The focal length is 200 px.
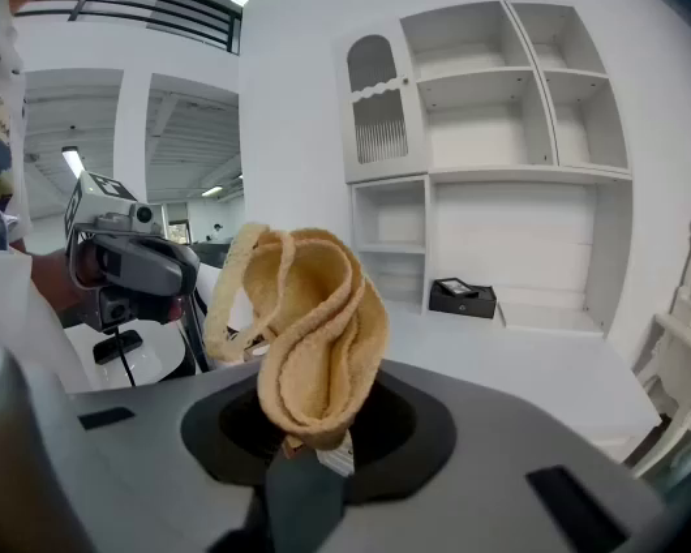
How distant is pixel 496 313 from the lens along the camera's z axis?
2.265 ft

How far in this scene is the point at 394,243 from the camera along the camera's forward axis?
88.7 centimetres

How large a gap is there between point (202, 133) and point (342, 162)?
228.3cm

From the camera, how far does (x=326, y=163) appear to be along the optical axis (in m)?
0.98

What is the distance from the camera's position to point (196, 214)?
3934 mm

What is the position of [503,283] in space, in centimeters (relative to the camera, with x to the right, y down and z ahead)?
(66.4, 3.9, 72.5)

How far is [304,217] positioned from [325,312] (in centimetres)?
117.0

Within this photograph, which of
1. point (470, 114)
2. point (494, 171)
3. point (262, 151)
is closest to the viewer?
point (494, 171)

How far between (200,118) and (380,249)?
246.3 cm

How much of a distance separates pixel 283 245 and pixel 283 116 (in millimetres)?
1429

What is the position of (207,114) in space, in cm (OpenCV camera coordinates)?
(-144.1, -174.4, 140.0)

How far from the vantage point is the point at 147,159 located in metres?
1.63

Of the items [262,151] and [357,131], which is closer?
[357,131]

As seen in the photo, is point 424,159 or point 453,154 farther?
point 453,154

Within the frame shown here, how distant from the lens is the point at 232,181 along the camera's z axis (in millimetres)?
3383

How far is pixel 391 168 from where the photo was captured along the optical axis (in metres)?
0.59

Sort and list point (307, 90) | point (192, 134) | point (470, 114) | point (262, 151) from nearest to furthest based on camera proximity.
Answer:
1. point (470, 114)
2. point (307, 90)
3. point (262, 151)
4. point (192, 134)

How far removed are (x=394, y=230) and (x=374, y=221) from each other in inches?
4.00

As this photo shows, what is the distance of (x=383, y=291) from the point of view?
0.95m

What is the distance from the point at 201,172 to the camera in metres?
2.94

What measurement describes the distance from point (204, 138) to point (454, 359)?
129.48 inches

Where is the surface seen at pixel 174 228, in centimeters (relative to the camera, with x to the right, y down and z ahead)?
(-426.6, -114.1, 376.2)

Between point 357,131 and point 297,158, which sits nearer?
point 357,131
